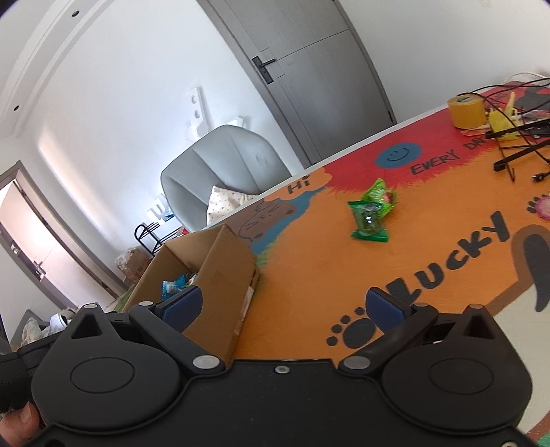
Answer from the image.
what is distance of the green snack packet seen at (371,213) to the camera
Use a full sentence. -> The distance from the camera to the green snack packet seen at (371,213) is 0.309 meters.
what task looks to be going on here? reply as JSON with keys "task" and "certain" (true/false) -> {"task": "picking up small packets from the table, possibly to put them in the cardboard box", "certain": false}
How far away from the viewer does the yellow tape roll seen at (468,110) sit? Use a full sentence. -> From the lens, the yellow tape roll seen at (468,110) is about 0.352 meters away.
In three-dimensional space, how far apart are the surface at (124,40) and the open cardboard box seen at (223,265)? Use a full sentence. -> The estimated distance from the open cardboard box seen at (223,265) to the surface at (124,40) is 2.175 meters.
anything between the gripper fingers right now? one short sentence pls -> No, the gripper is open and isn't holding anything.
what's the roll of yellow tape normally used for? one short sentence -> It's used for sticking or sealing things together.
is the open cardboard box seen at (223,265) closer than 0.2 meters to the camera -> no
